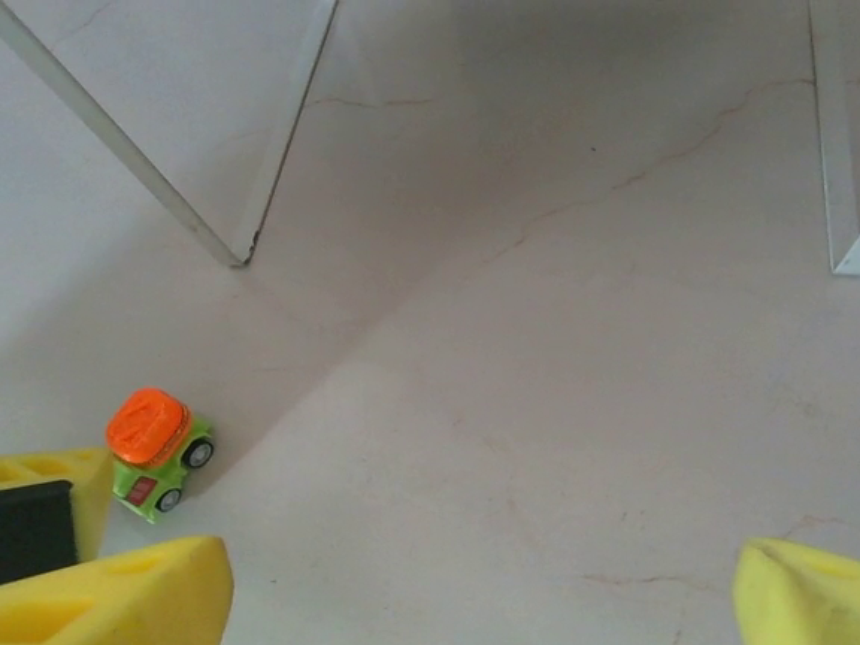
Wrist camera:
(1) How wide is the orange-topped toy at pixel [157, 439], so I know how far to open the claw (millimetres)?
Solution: 37 mm.
